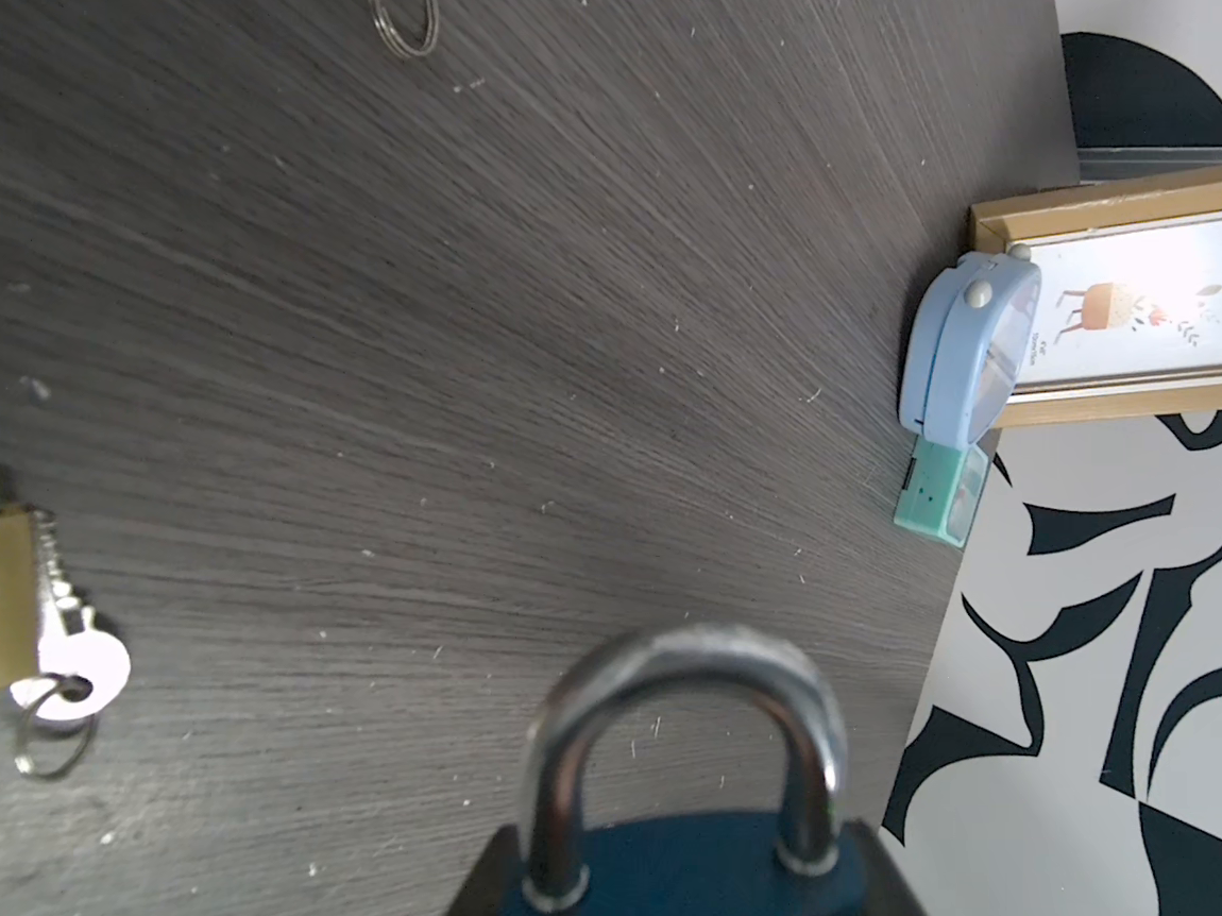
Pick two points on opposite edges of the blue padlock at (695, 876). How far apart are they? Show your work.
Actual size ~ 3.7 cm
Edge pixels: (522, 876), (864, 876)
Size in pixels = 864 - 522 = 342 px
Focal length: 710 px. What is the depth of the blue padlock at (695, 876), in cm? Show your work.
Depth = focal length * actual size / size in pixels = 710 * 3.7 / 342 = 7.7 cm
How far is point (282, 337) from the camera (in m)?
0.14
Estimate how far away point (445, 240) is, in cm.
16.8
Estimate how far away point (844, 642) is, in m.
0.42
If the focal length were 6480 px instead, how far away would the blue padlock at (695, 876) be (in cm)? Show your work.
Depth = focal length * actual size / size in pixels = 6480 * 3.7 / 342 = 70.1 cm
